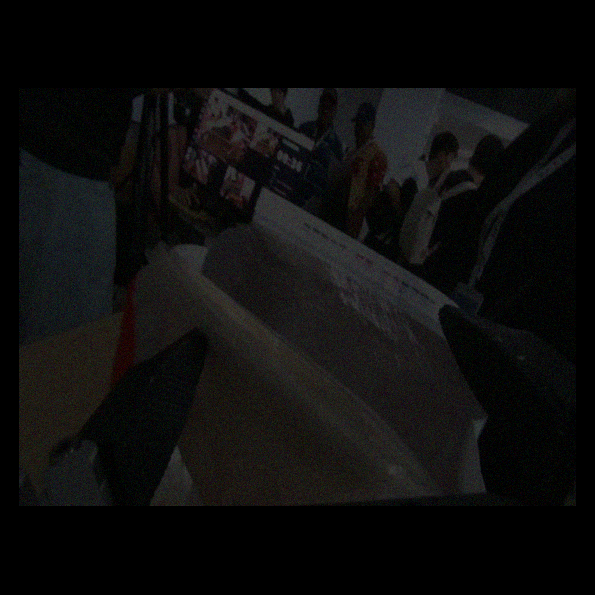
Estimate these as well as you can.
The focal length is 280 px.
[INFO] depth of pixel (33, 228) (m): 0.646
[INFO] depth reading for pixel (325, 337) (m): 0.332
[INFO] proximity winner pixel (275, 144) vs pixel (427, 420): pixel (427, 420)
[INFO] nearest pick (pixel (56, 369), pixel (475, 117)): pixel (56, 369)
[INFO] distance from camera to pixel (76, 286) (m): 0.722
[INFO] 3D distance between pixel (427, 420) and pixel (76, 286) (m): 0.832
